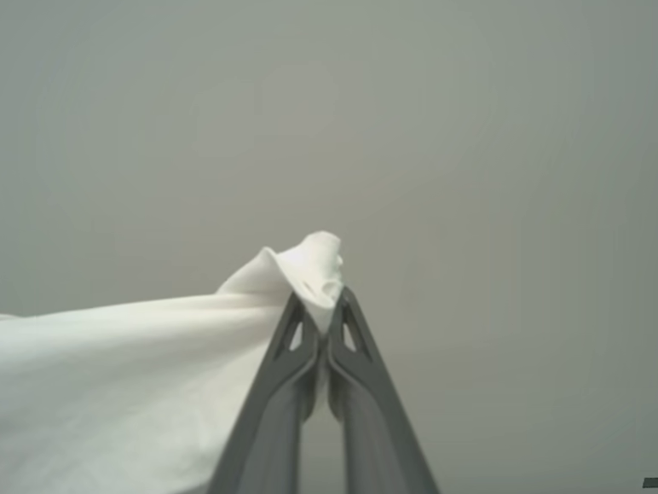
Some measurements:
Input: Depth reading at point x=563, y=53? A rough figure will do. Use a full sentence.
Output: Point x=563, y=53 sits 15 in from the camera.
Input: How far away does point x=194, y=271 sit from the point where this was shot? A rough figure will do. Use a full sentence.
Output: From the lens, point x=194, y=271 is about 20 in away.
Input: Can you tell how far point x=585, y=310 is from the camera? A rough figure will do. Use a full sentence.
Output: The distance between the lens and point x=585, y=310 is 18 in.
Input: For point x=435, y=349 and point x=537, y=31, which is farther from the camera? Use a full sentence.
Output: For point x=435, y=349 versus point x=537, y=31, the deeper object is point x=435, y=349.
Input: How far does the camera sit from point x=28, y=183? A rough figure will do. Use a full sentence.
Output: The estimated depth of point x=28, y=183 from the camera is 20 in.
